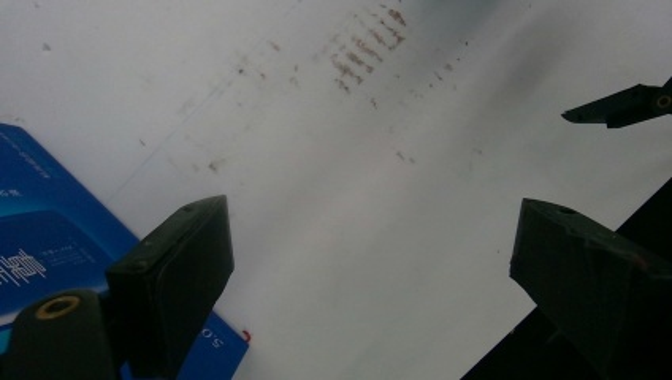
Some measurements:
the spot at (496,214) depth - 269 mm
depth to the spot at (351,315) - 273 mm
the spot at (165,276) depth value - 64 mm
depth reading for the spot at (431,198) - 268 mm
